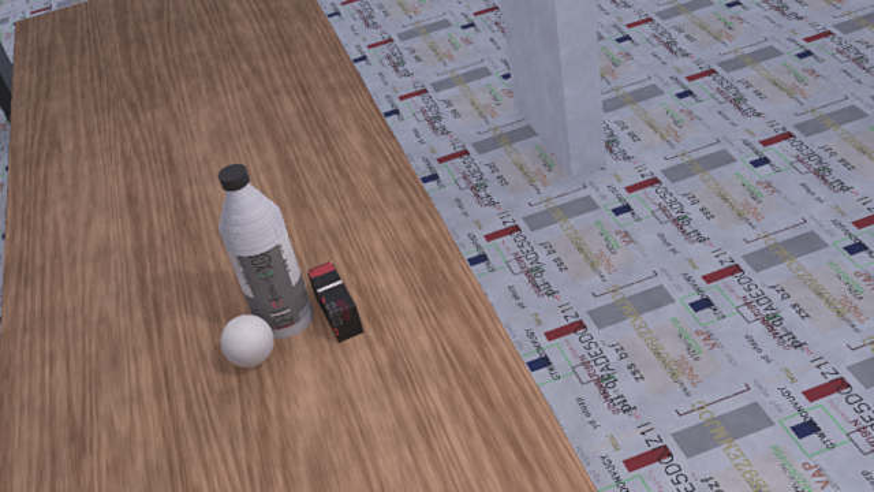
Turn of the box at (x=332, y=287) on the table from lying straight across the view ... 67°
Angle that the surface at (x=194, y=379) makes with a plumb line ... 90°
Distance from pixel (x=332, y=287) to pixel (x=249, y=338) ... 109 millimetres
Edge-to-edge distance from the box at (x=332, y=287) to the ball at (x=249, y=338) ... 62 millimetres
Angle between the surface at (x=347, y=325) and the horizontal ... 90°
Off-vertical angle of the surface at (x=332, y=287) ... 90°
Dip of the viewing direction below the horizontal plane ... 39°
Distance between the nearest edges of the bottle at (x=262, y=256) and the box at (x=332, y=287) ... 8 millimetres
